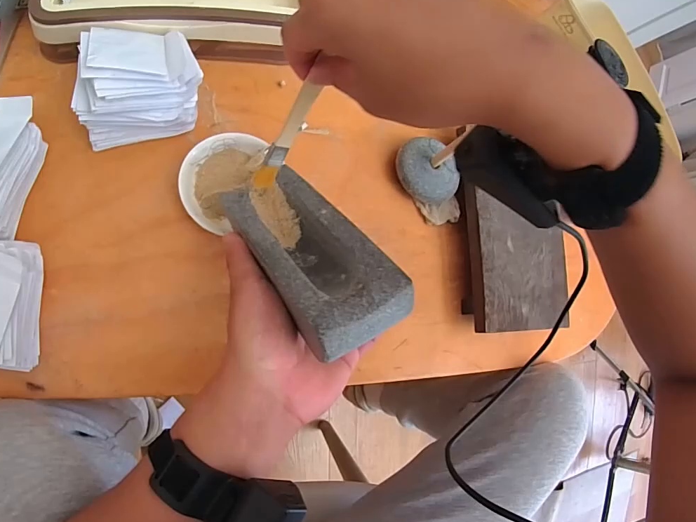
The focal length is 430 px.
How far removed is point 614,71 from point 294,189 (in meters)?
0.40

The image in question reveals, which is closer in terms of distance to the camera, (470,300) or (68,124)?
(68,124)

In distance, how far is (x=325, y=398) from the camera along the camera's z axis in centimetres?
26.3

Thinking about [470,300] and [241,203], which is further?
[470,300]

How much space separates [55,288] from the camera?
0.976 ft

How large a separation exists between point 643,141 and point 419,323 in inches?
12.43

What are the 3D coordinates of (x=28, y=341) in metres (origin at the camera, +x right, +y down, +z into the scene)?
(-0.247, 0.055, 0.263)

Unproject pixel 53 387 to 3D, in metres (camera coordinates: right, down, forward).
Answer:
(-0.245, 0.100, 0.287)

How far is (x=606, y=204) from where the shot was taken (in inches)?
6.60

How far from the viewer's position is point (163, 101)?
32.0cm

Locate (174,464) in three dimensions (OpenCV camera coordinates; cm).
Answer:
(-9.8, 11.5, 21.0)

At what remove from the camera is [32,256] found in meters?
0.27

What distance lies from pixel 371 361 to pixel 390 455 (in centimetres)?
89.6

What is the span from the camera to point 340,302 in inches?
8.89

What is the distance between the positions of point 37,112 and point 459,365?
1.671 ft

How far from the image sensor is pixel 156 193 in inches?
13.71

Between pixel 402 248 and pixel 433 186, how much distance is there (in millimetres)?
72

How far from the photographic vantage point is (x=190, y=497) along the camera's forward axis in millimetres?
205

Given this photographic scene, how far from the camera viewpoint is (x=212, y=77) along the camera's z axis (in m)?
0.39

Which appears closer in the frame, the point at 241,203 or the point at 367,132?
the point at 241,203

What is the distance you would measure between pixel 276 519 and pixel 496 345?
1.186ft
